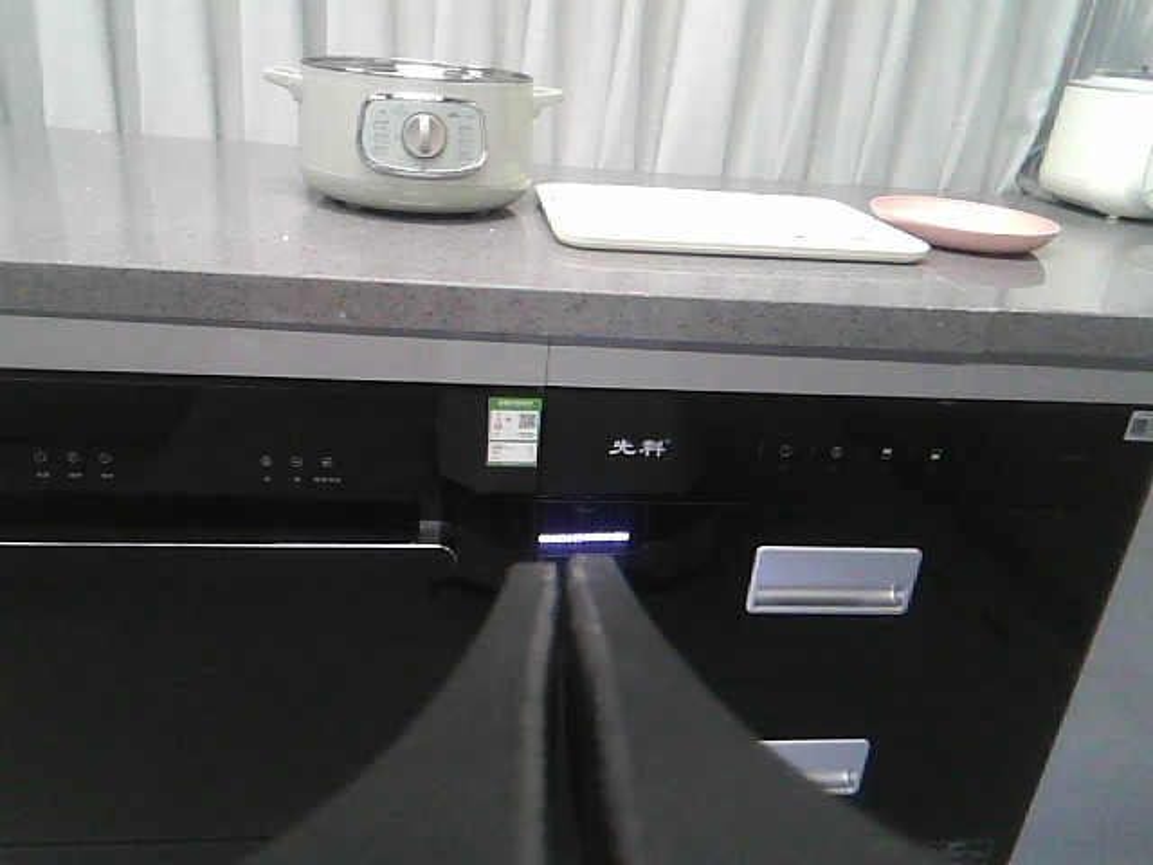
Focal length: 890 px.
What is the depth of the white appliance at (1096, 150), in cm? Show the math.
Actual size: about 18.4 cm
Edges: (1096, 74), (1096, 209)
Size in pixels = 209 - 74 = 135 px
Distance = focal length * actual size / size in pixels = 890 * 18.4 / 135 = 121.3 cm
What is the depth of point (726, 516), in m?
0.824
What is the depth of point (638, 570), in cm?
83.7
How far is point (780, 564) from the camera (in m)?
0.852
